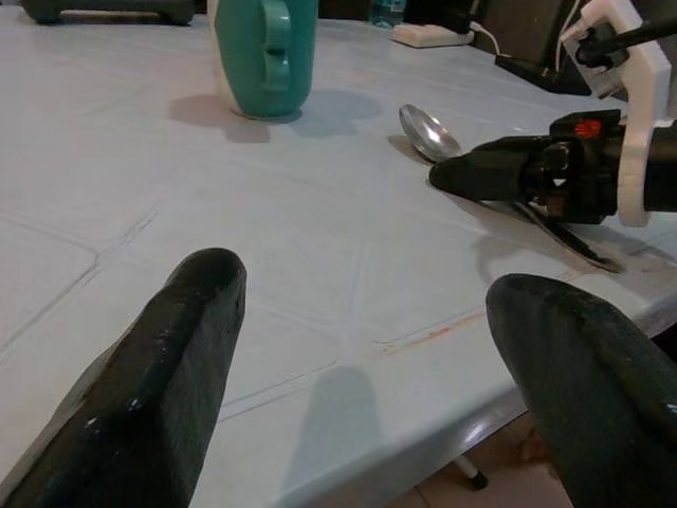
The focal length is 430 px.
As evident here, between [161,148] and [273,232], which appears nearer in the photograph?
[273,232]

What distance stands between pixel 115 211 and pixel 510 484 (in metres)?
0.956

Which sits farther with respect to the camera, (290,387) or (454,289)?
(454,289)

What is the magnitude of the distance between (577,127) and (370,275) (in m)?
0.139

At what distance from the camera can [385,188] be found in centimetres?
26.9

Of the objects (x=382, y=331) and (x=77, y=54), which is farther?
(x=77, y=54)

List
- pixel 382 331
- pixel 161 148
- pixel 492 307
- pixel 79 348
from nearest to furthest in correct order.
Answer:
pixel 492 307, pixel 79 348, pixel 382 331, pixel 161 148

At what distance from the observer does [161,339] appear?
0.063 m

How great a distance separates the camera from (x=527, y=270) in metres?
0.217

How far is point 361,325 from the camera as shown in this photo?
0.563ft

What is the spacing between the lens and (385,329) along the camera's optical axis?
0.172 metres

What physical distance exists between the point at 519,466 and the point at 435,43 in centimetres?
86.5

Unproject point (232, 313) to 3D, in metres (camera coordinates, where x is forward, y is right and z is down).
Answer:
(0.090, -0.023, 0.013)

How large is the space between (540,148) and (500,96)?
0.303 metres

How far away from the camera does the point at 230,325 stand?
90mm

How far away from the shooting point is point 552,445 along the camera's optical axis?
79mm

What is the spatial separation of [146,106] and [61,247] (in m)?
0.191

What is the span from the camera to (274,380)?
145 mm

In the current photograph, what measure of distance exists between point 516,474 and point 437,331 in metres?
0.906

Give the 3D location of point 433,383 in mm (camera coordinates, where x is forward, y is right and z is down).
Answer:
(153, 32, 47)

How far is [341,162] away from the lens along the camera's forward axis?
29.3 cm

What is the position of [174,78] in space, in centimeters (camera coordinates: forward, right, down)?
(40.0, -15.9, -16.4)

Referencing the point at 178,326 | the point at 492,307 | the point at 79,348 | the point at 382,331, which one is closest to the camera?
the point at 178,326
